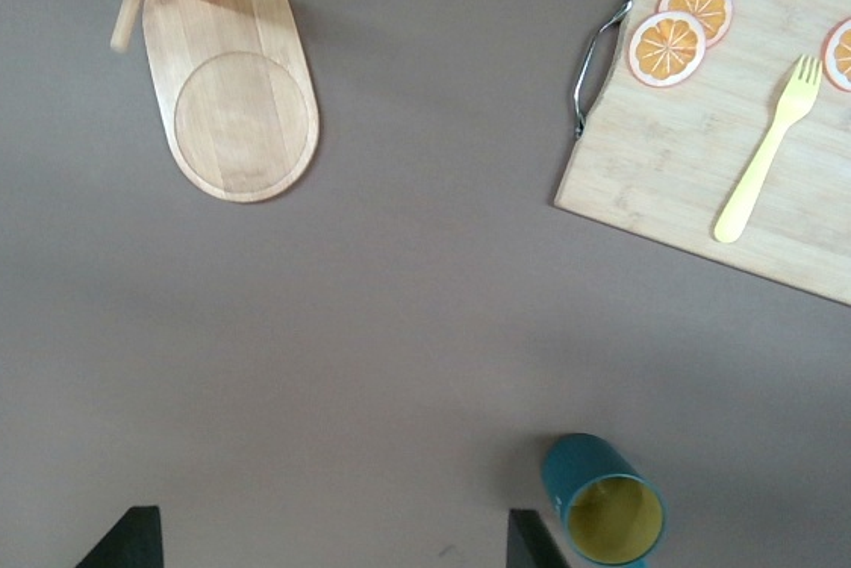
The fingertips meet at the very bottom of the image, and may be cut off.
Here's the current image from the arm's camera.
In which lateral direction, left or right, does the cup @ <610, 509> sit relative to the gripper?
a: left
b: right
b
How far into the scene is the cup @ <610, 509>, counting from the camera?
a: 865 mm
b: 2316 mm
c: 1415 mm
d: 528 mm
d
